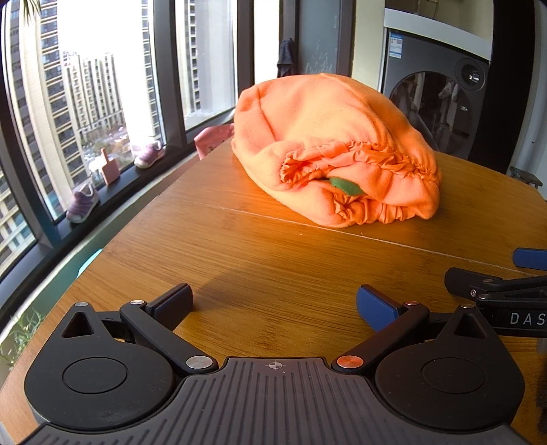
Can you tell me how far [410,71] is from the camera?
1.046m

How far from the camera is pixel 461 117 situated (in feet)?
3.500

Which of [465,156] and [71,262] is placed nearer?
[71,262]

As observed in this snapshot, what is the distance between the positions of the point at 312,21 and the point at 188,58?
79.8 centimetres

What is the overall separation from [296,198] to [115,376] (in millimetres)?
182

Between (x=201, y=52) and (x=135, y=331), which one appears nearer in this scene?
(x=135, y=331)

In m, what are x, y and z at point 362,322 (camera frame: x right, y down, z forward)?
(0.055, 0.059, 0.145)

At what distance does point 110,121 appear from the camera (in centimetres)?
76.7

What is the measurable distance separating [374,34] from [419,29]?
10.42 inches

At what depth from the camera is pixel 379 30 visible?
100.6 cm

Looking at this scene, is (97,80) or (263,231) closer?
(263,231)

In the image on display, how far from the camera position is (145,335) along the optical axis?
0.071 metres

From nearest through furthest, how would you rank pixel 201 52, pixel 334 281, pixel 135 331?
pixel 135 331, pixel 334 281, pixel 201 52

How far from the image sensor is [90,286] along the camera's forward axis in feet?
0.538

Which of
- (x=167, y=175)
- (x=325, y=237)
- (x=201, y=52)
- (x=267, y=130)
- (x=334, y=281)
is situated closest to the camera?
(x=334, y=281)

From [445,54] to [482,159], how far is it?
2.185ft

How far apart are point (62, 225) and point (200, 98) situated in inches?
49.04

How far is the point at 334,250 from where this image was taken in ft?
0.635

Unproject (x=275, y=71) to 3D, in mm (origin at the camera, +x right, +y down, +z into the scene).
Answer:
(15, -960, 1387)

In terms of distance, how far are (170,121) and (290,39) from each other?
0.867m

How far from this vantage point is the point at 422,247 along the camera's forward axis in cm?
19.6

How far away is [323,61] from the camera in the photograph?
1.286 metres

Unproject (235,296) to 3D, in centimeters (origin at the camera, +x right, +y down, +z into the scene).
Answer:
(-2.4, 4.6, 16.3)
